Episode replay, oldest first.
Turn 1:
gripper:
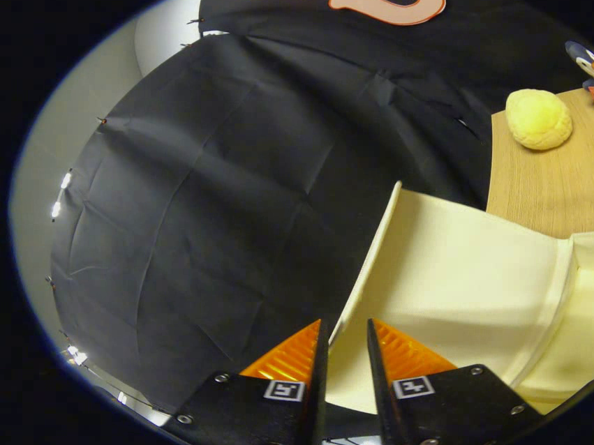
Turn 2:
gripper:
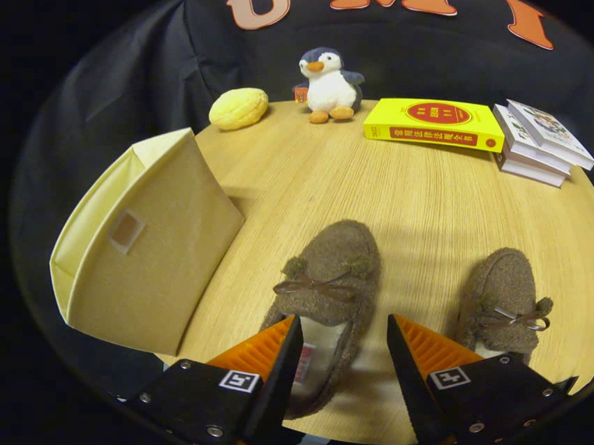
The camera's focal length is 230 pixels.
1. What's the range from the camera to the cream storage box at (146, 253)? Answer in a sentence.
The cream storage box at (146, 253) is at a depth of 194 mm.
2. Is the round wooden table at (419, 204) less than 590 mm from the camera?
yes
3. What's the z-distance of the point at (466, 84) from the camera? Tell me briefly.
The point at (466, 84) sits 375 mm from the camera.
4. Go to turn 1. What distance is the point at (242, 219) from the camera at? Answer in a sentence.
Relative to the camera, the point at (242, 219) sits at a depth of 647 mm.
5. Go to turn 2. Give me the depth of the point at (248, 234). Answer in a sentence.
Relative to the camera, the point at (248, 234) sits at a depth of 322 mm.
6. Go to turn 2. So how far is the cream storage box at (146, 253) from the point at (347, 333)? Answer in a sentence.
Measured point to point, the cream storage box at (146, 253) and the point at (347, 333) are 206 mm apart.
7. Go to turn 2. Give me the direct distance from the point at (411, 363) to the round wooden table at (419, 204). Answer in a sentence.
In the real scene, the point at (411, 363) and the round wooden table at (419, 204) are separated by 256 mm, point to point.
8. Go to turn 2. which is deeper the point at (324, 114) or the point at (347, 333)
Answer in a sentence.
From the camera's viewpoint, the farther of the point at (324, 114) and the point at (347, 333) is the point at (324, 114).
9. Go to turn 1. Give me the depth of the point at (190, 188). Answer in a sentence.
The point at (190, 188) has a depth from the camera of 642 mm.
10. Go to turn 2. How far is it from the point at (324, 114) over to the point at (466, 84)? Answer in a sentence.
The real-world distance between the point at (324, 114) and the point at (466, 84) is approximately 416 mm.
